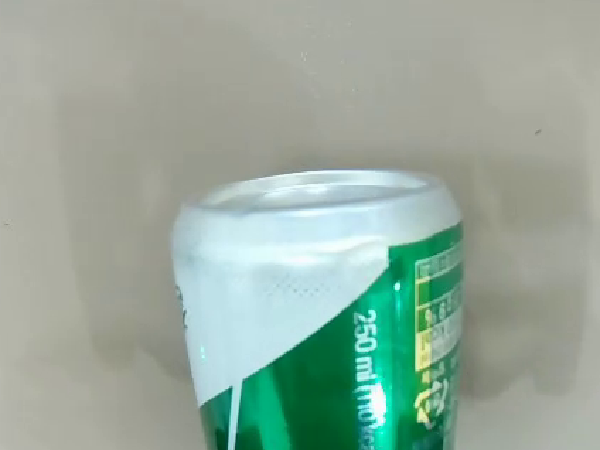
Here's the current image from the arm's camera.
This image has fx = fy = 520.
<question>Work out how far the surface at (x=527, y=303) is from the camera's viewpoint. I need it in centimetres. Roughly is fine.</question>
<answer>About 13 centimetres</answer>
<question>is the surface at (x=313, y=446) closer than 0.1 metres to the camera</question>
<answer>Yes</answer>
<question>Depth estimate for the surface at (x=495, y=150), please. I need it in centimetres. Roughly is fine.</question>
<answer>About 12 centimetres</answer>
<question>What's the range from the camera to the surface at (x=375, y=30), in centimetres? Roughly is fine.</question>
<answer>About 12 centimetres</answer>
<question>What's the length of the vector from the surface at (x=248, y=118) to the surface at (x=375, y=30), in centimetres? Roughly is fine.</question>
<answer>About 4 centimetres</answer>
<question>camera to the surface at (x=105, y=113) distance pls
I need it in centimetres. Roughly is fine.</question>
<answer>About 14 centimetres</answer>
